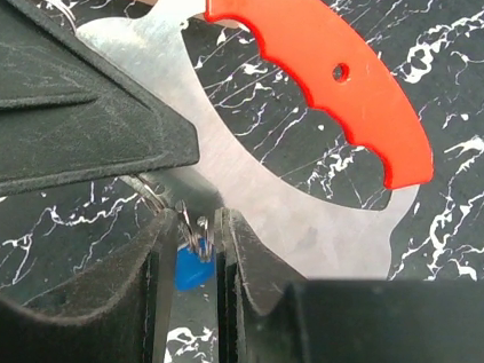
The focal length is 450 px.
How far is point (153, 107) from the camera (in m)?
0.13
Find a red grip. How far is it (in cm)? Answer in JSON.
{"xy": [339, 72], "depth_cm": 15.7}
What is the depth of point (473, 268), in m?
0.35
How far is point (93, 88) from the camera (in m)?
0.13
